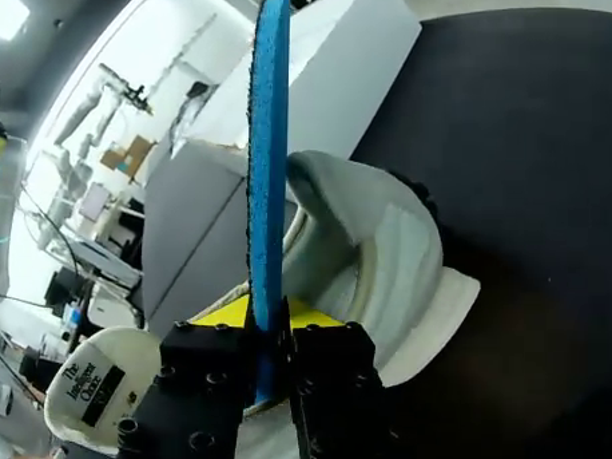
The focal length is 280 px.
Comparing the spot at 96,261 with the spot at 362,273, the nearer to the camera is the spot at 362,273.
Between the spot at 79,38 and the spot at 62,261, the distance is 3.85 m.
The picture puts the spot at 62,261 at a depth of 1.47 m.
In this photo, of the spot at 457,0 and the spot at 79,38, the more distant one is the spot at 79,38.
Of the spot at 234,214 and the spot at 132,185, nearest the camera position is the spot at 234,214.
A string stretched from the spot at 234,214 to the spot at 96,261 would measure 1.87 m.
